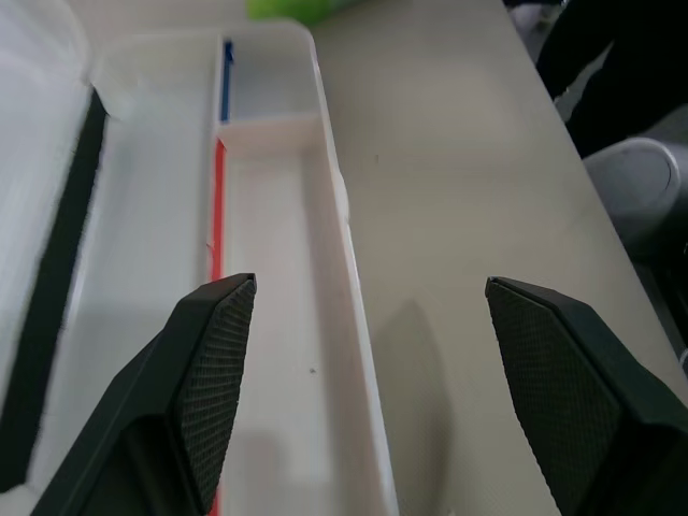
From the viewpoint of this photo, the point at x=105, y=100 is 16.8 centimetres away.
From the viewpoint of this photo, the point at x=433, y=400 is 11.0 centimetres away.
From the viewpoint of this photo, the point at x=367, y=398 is 9.7 centimetres away.
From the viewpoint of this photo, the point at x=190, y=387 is 6.2 centimetres away.
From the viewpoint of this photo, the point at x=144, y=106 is 17.1 centimetres away.
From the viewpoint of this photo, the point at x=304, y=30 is 18.1 centimetres away.
